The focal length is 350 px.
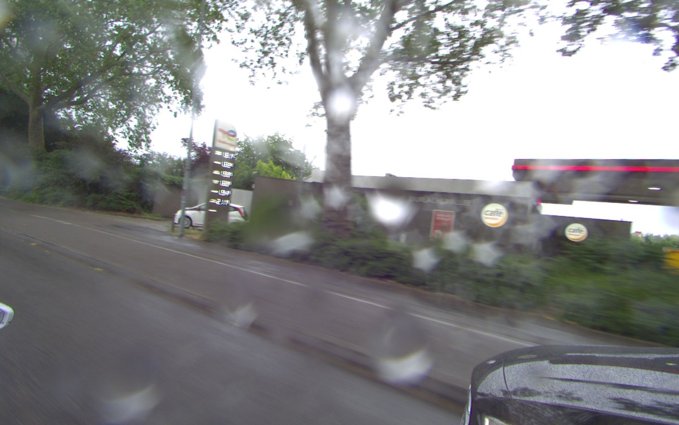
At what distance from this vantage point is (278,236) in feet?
34.4

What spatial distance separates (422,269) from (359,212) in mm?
5307

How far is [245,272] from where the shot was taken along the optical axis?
7556 mm

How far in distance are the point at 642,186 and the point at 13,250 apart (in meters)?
25.5

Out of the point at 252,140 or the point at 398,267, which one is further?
the point at 252,140

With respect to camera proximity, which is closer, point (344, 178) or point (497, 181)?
point (344, 178)

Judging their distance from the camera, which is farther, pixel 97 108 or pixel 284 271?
pixel 97 108

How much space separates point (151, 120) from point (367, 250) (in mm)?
24888

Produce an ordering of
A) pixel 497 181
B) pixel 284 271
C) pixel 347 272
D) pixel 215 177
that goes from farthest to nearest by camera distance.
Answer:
pixel 497 181 → pixel 215 177 → pixel 347 272 → pixel 284 271

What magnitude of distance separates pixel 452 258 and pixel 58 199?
845 inches

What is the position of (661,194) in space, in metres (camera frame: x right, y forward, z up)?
(18.47, 20.14, 1.51)

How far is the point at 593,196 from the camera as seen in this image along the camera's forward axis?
22.9m

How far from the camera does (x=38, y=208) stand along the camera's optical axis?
17716mm

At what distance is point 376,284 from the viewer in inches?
314

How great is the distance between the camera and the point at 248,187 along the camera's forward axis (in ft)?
95.3

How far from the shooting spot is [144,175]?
65.9 feet

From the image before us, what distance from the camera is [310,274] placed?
8.27 m

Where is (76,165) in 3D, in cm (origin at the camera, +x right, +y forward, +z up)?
(-1480, 1949, 303)

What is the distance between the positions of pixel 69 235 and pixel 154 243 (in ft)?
7.29

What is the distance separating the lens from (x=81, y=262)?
24.1 ft

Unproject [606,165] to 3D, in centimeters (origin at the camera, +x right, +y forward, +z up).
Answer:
(1270, 1669, 257)

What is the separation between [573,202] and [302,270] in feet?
94.8

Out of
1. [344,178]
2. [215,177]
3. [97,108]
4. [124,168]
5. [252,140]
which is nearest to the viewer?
[344,178]
